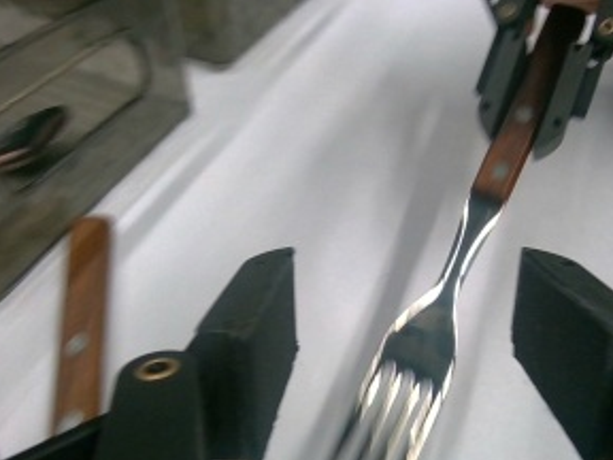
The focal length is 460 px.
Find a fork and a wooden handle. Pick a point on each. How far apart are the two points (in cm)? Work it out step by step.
Fork: at (375, 429), depth ≈ 15.6 cm
Wooden handle: at (77, 403), depth ≈ 14.8 cm
Difference across the image ≈ 9.7 cm
Depth difference = 15.6 - 14.8 = 0.8 cm
Straight-line distance = √(difference across the image² + depth difference²) = √(9.7² + 0.8²) = 9.7 cm
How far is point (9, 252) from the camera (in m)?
0.171
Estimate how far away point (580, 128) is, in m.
0.296
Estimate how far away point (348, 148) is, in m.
0.257
